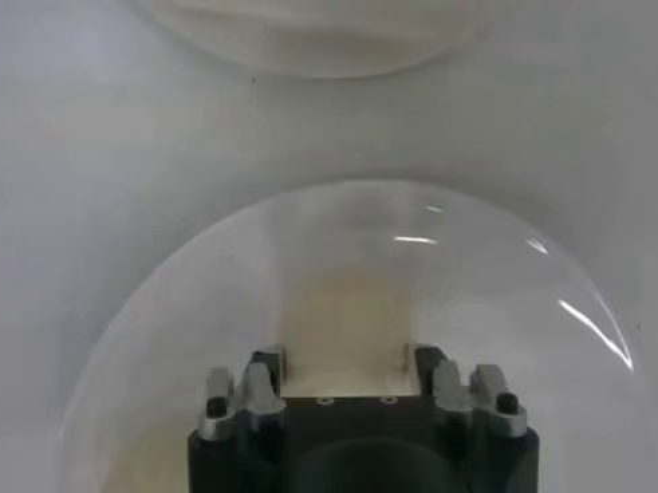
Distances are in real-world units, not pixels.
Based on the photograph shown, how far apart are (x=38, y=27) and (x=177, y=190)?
11.2 centimetres

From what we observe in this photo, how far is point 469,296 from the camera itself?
247 millimetres

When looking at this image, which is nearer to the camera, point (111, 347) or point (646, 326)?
point (111, 347)

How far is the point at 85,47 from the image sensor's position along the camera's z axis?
23.3cm

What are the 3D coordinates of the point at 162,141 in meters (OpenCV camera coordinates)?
(-0.089, -0.056, 0.236)

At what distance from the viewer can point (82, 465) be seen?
0.729 ft

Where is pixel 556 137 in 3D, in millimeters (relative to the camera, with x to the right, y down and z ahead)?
(134, -64, 260)

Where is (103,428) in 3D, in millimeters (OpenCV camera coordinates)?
(-116, 93, 223)

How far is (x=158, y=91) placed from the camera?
0.236m

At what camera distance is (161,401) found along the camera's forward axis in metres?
0.225

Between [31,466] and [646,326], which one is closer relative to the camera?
[31,466]

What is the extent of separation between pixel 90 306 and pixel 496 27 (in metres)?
0.275

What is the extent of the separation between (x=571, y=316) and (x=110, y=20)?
0.303m

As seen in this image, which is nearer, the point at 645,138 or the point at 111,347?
the point at 111,347

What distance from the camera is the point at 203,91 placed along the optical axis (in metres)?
0.239

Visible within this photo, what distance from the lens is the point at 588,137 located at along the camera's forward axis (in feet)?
0.861

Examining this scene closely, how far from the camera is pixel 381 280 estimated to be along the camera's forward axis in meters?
0.239

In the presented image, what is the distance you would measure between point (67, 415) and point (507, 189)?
0.267m

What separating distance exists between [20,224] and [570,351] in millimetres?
309

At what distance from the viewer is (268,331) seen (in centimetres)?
23.5

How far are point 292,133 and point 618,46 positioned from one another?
20.4cm
